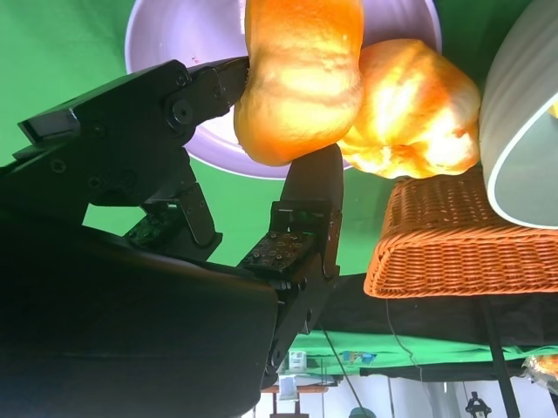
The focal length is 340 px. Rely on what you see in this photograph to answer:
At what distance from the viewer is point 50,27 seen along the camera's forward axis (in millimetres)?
204

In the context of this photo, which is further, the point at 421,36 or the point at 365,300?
the point at 365,300

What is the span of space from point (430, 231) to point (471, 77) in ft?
0.39

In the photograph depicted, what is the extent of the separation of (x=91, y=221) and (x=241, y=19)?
325 millimetres

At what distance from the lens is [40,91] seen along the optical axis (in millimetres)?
244

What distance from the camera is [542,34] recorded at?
13.9 cm

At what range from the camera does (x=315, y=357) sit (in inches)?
37.67

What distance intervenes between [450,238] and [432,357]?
80.7cm

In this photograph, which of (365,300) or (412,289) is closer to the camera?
(412,289)

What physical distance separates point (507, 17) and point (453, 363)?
1066 mm

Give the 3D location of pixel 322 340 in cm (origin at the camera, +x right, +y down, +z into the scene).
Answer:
(10.0, 34.0, 87.1)

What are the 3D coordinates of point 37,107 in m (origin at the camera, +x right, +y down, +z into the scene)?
(-0.188, -0.077, 0.257)

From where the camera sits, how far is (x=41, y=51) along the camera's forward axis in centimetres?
21.8

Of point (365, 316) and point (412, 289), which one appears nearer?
point (412, 289)

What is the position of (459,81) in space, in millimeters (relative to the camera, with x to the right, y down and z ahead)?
(98, -71, 188)

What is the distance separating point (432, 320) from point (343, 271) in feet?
1.38

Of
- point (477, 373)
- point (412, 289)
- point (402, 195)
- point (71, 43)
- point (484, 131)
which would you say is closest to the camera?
point (484, 131)

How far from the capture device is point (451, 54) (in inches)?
8.81

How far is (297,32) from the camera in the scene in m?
0.12

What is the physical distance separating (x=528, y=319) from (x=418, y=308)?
25.5 cm

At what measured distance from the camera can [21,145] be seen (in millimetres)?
294

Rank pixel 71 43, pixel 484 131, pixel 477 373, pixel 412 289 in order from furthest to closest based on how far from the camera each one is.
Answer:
pixel 477 373, pixel 412 289, pixel 71 43, pixel 484 131

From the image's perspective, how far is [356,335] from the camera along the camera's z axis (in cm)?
86.1
